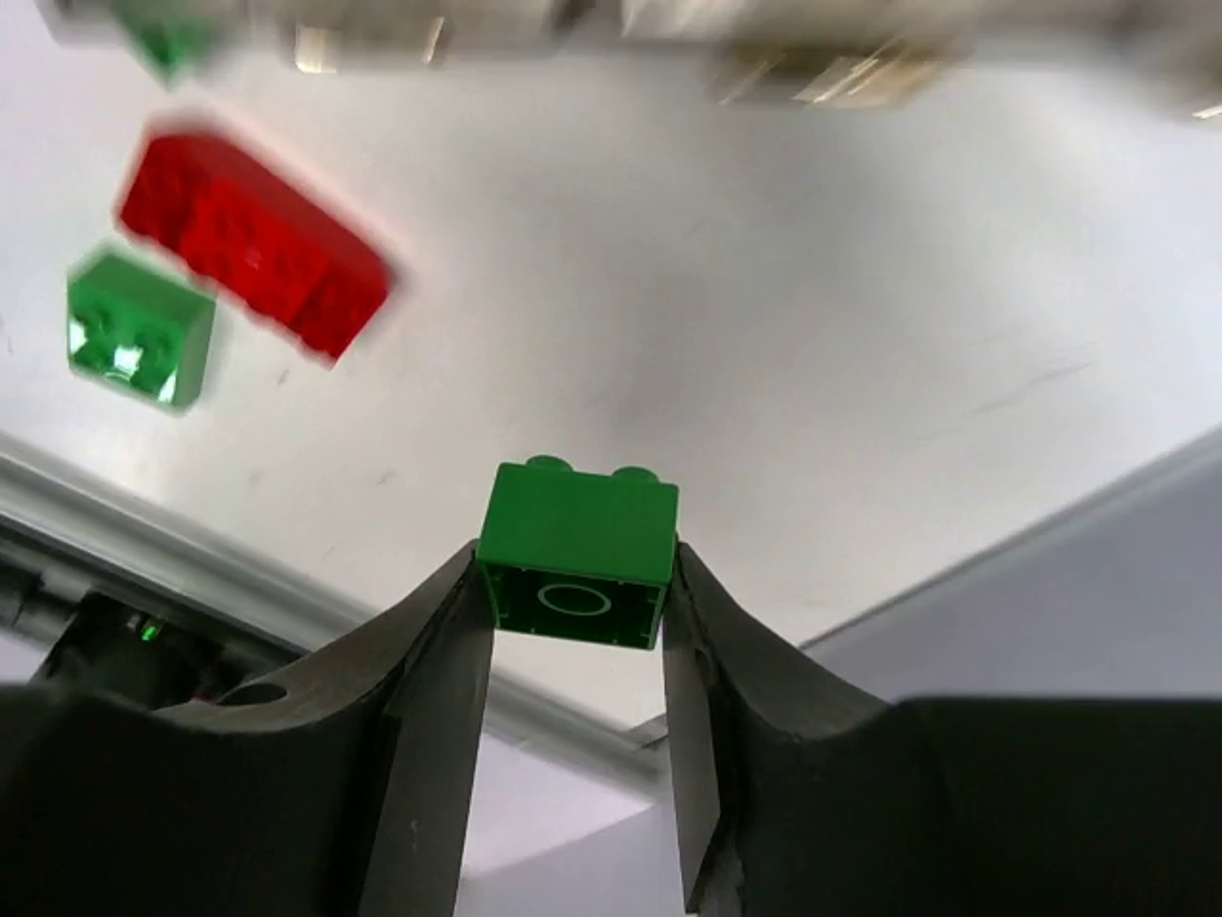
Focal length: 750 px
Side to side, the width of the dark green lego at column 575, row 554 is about 3.3 cm.
